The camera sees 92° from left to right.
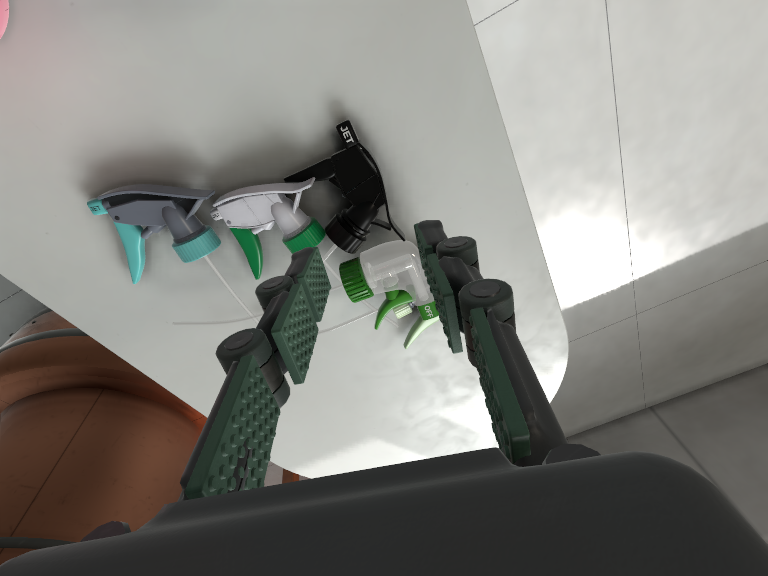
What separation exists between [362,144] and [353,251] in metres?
0.079

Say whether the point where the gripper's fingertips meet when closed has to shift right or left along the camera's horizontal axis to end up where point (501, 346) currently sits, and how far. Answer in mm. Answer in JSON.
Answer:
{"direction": "right", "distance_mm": 34}

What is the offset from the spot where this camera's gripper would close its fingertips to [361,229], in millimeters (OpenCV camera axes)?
(-11, -39, 114)

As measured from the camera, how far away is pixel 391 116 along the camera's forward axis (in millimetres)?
267

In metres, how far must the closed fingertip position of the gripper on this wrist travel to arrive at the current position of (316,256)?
0.030

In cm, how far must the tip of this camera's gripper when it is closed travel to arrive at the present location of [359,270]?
12.0

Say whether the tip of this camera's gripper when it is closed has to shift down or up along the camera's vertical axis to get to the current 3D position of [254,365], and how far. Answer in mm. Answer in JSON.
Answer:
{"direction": "down", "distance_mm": 29}

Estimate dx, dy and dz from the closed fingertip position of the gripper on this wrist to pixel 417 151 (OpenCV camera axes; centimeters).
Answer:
(3.2, -9.8, 11.3)

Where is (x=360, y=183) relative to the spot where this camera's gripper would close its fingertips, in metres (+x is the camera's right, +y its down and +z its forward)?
(-0.011, -0.071, 0.104)

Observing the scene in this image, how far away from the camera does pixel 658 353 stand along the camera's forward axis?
1.093 meters

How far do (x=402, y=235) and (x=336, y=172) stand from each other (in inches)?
2.73

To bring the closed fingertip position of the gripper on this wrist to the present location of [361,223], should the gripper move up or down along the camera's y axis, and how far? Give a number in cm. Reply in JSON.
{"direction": "up", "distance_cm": 4.3}

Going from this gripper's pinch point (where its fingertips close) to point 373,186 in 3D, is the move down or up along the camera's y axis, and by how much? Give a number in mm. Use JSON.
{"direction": "up", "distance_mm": 69}

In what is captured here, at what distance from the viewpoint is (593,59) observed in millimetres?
626

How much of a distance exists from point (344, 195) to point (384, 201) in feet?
0.099

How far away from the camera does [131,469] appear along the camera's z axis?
1.913 ft

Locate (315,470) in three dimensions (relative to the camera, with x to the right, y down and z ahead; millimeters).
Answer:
(-95, 252, 513)

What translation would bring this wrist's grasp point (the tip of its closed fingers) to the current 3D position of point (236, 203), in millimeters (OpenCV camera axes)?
(-103, -56, 104)

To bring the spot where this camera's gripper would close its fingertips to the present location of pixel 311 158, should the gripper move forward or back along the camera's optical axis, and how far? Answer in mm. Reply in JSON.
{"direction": "forward", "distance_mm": 107}

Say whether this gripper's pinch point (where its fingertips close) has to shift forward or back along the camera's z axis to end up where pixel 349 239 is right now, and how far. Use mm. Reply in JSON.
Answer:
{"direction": "forward", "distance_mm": 114}
